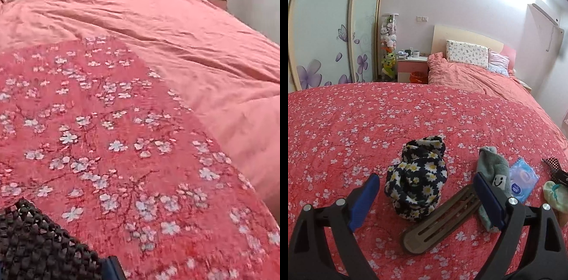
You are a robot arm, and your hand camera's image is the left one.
the surface at 207,143/the pink duvet at pixel 221,63 farther from lens ... the pink duvet at pixel 221,63
the surface at 215,229 z-depth ... 15.5 centimetres
farther-by the surface at 90,119 vs the surface at 160,209 ... 5.7 centimetres
closer one (the surface at 148,200, the surface at 61,115) ... the surface at 148,200
